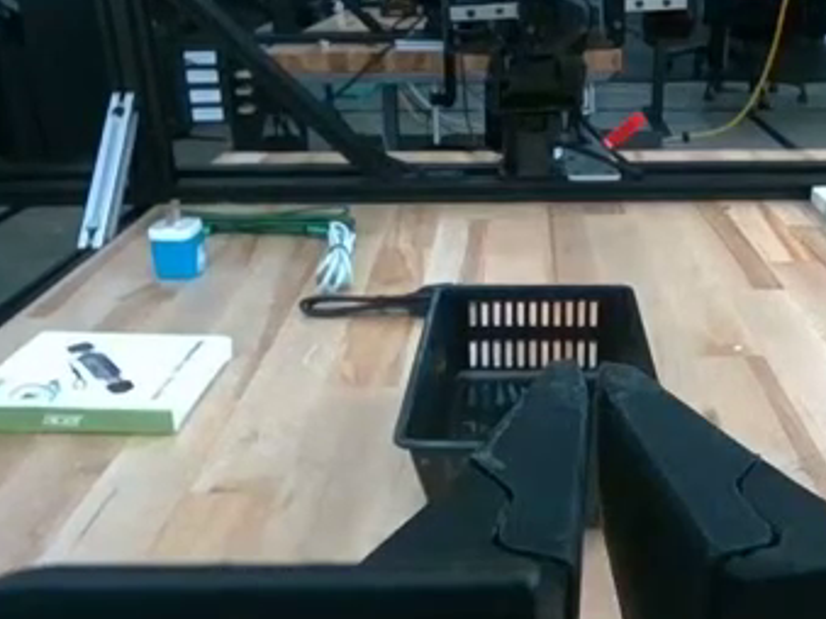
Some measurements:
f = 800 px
Does the slotted black bin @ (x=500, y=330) lie left or right of the jaws? Going by the photo, left.
After a 710 millimetres push forward along its pointing axis, is the end effector still shy of the slotted black bin? no
